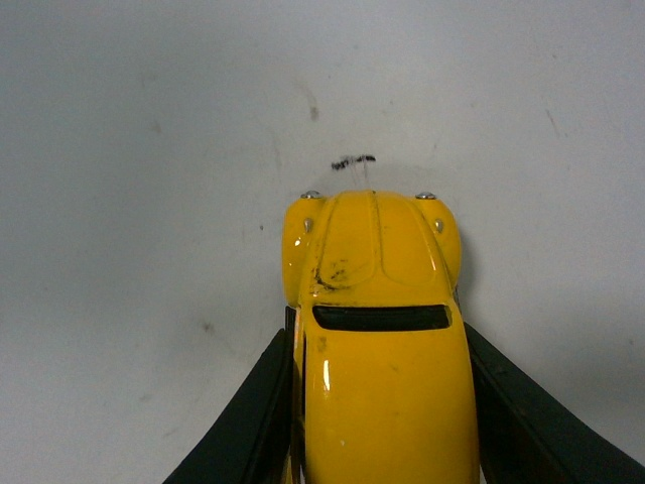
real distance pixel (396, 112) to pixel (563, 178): 6 centimetres
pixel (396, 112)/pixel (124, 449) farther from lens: Pixel (396, 112)
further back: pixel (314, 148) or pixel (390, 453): Pixel (314, 148)
